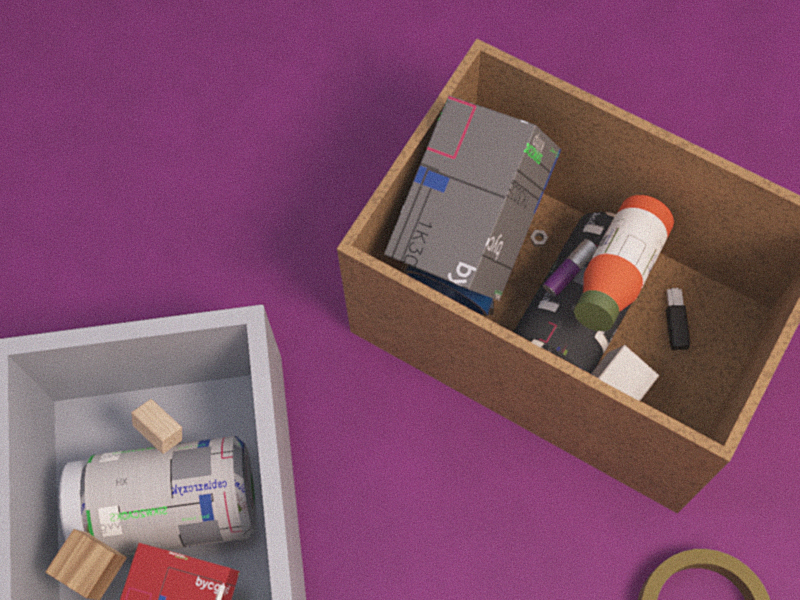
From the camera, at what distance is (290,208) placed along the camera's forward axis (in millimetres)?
1030

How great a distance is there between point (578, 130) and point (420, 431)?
269 mm

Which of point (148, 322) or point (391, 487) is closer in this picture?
point (148, 322)

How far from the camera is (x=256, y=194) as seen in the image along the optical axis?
3.397ft

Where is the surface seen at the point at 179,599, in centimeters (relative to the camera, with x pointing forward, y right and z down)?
(82.1, -15.3, 20.8)

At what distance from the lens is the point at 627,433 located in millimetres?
829

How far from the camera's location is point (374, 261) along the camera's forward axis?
82.5 cm

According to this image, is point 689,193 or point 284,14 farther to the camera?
point 284,14

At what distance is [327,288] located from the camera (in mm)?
1002

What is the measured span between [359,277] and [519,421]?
7.50 inches

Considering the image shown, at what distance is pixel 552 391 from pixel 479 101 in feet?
0.837

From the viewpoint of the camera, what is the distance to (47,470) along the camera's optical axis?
36.23 inches

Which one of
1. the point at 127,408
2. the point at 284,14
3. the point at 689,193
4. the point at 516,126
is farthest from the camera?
the point at 284,14

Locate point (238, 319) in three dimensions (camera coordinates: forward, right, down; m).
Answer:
(0.864, -0.118, 0.014)

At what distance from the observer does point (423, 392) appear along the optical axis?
96.7 cm

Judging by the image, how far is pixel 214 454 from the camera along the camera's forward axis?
873 millimetres

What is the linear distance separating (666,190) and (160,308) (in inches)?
16.77
